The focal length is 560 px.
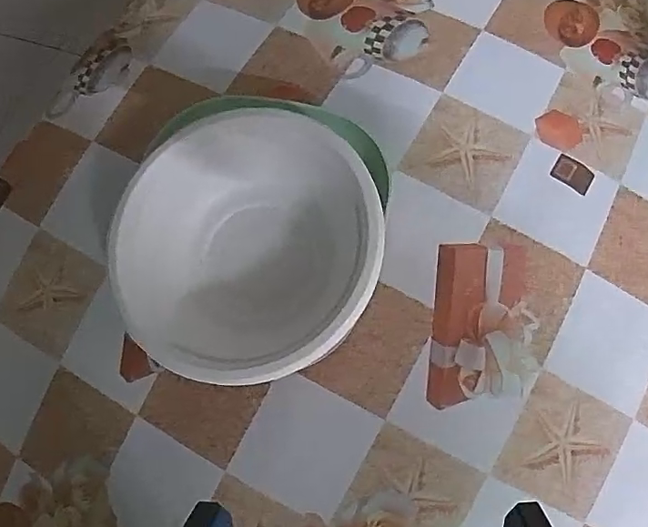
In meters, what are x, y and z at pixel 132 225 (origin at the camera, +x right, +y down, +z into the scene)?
(-0.093, -0.021, 0.263)

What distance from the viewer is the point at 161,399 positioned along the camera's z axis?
295 mm

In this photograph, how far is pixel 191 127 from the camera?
0.26m

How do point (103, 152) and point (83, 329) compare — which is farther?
point (103, 152)

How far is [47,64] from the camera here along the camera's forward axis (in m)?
1.08

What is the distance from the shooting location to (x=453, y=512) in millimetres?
262

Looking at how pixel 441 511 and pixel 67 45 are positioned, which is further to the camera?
pixel 67 45

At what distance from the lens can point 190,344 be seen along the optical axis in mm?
252

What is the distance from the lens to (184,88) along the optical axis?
0.35 metres

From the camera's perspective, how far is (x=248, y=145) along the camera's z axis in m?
0.27

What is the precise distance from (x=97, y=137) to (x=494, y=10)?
0.28m

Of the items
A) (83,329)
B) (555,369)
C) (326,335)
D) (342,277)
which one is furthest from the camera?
(83,329)

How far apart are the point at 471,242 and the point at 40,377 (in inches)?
10.44

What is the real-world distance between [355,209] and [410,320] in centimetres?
7.7

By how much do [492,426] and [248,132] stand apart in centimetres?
19.4

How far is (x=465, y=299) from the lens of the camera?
296mm

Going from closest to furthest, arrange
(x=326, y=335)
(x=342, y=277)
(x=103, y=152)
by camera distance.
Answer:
(x=326, y=335), (x=342, y=277), (x=103, y=152)

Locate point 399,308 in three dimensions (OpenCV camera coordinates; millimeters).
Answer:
(41, 24, 298)

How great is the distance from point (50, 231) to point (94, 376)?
0.324 feet

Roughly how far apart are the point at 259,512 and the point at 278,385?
0.07m

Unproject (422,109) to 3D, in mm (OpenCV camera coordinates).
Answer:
(59, -96, 334)

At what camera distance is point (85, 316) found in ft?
1.03
